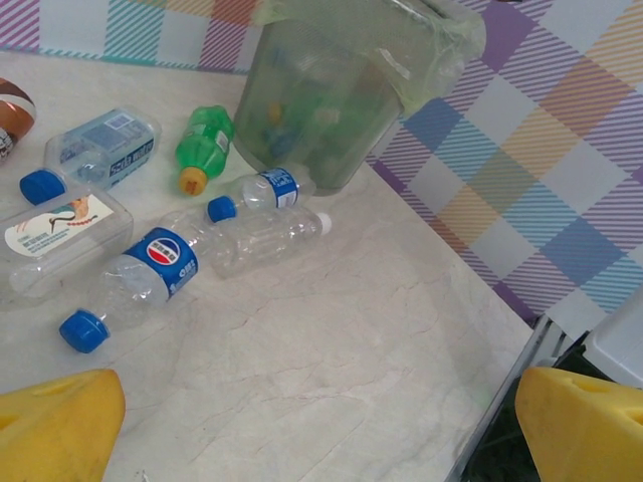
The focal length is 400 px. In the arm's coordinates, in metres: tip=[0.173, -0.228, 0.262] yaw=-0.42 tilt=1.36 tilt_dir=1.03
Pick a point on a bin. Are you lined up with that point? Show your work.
Bin: pixel (322, 100)
Going straight down, the gripper lands: below the image
Offset right in the image ≈ 0.051 m
Offset up in the image ≈ 0.440 m
Image right, in the arm's axes = (cos(yaw), sin(yaw)) = (cos(-0.42), sin(-0.42)) = (0.913, -0.408)
Image up, in the arm's axes = (-sin(yaw), cos(yaw)) = (0.408, 0.913)
Move = offset right × image right + offset up × image up = 0.051 × (0.913, -0.408) + 0.440 × (0.408, 0.913) = (0.226, 0.381) m
Target = tip + move = (0.173, -0.228) + (0.226, 0.381) = (0.399, 0.153) m
Length of the move = √(0.226² + 0.381²) = 0.443 m
Lined up (within 0.02 m)? 0.443 ≥ 0.02, so no
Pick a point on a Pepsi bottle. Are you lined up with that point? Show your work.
Pepsi bottle: pixel (141, 276)
Going straight down, the gripper lands: below the image
Offset right in the image ≈ -0.061 m
Offset up in the image ≈ 0.176 m
Image right, in the arm's axes = (cos(yaw), sin(yaw)) = (cos(-0.42), sin(-0.42)) = (0.913, -0.408)
Image up, in the arm's axes = (-sin(yaw), cos(yaw)) = (0.408, 0.913)
Move = offset right × image right + offset up × image up = -0.061 × (0.913, -0.408) + 0.176 × (0.408, 0.913) = (0.016, 0.186) m
Target = tip + move = (0.173, -0.228) + (0.016, 0.186) = (0.189, -0.042) m
Length of the move = √(0.016² + 0.186²) = 0.187 m
Lined up (within 0.02 m)? 0.187 ≥ 0.02, so no
